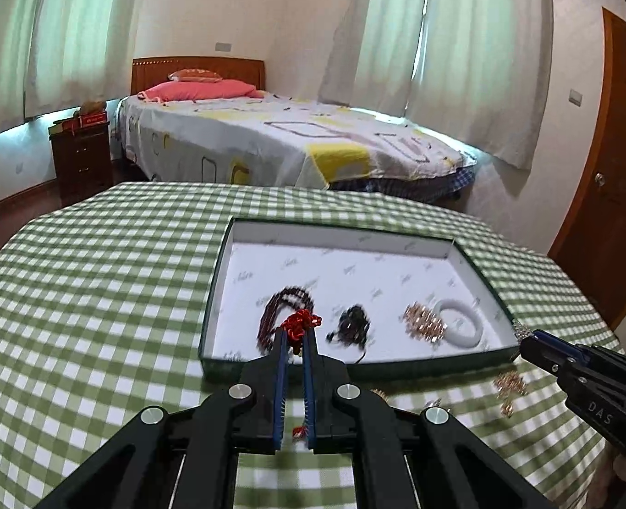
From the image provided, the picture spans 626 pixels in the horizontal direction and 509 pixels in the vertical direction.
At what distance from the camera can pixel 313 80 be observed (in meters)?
2.18

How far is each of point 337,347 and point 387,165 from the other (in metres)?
0.70

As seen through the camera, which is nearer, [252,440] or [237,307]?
[252,440]

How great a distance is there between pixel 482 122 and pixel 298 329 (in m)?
1.81

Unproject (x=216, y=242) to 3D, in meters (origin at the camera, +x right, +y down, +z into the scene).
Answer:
(-0.127, -0.017, 0.357)

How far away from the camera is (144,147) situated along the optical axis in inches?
50.09

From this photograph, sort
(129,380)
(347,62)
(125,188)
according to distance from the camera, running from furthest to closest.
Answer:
1. (347,62)
2. (125,188)
3. (129,380)

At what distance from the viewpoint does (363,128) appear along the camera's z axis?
113.1 centimetres

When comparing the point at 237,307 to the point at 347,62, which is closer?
the point at 237,307

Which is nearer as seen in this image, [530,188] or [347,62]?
[530,188]

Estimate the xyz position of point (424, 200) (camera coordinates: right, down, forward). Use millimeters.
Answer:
(504, -246, 1198)

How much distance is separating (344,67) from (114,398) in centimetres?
233.0

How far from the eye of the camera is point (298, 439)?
0.17m

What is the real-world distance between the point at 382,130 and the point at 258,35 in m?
2.14

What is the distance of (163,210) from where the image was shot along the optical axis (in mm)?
403

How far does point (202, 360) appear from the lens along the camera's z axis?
176mm

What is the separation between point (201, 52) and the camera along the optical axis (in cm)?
196.6

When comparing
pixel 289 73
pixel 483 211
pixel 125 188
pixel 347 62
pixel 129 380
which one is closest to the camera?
pixel 129 380

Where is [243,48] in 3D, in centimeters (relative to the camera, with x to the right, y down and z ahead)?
(-65.5, -208.3, 222.9)

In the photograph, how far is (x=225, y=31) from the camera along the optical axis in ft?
6.53

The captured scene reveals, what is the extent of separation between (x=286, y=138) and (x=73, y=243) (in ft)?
1.69

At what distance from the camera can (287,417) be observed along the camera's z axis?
0.603ft

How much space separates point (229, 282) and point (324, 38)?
252.5 cm
